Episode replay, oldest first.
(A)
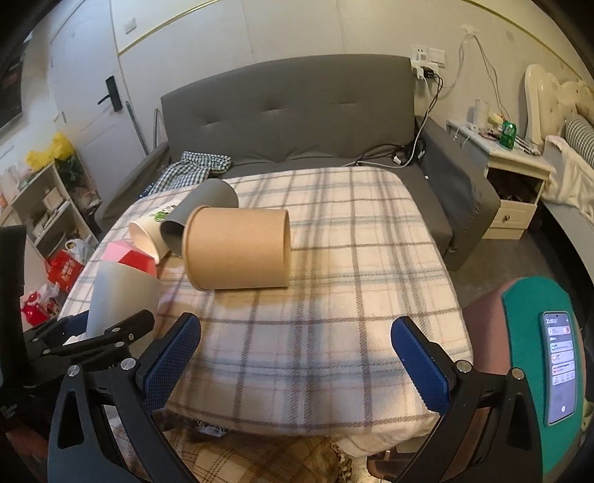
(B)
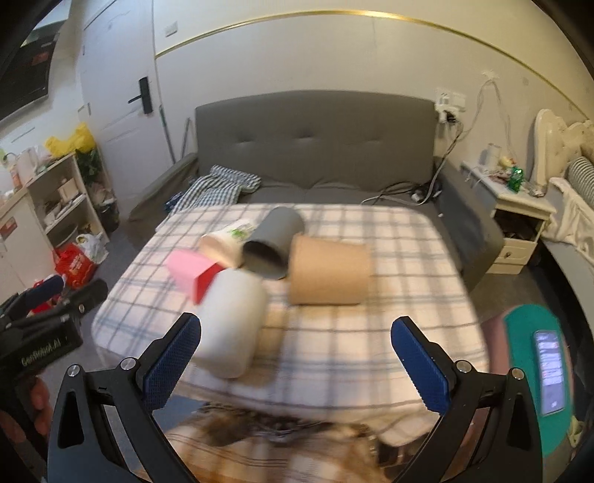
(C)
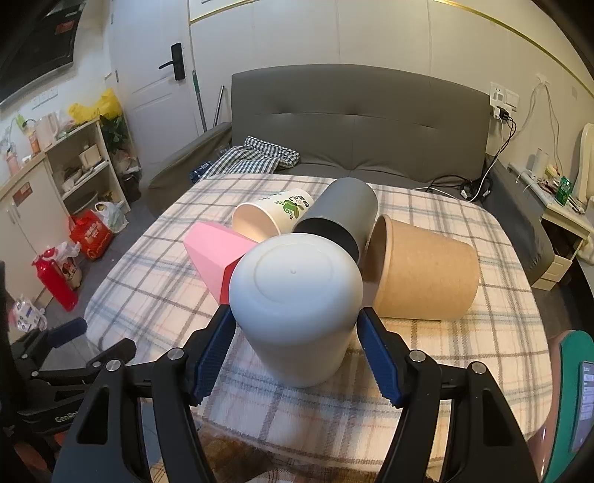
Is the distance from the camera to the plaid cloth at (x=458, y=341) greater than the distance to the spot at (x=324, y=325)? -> yep
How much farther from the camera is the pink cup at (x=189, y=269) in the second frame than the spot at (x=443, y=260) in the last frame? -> 0.121 m
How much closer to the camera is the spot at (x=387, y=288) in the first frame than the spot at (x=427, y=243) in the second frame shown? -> 0.155 m
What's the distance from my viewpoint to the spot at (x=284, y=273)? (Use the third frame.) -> 0.104 m
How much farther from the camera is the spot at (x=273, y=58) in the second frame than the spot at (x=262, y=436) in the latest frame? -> 0.667 m
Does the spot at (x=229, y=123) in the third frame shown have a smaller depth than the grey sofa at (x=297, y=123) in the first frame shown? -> nope
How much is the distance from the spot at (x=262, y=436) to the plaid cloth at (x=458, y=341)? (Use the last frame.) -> 0.187 m
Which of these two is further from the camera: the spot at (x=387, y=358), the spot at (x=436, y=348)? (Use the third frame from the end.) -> the spot at (x=387, y=358)
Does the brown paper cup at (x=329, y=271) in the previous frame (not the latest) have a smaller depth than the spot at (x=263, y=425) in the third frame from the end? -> nope
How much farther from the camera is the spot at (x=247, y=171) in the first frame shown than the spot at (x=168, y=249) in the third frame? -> 0.615 m
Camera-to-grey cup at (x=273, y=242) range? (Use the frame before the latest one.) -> 0.286 m
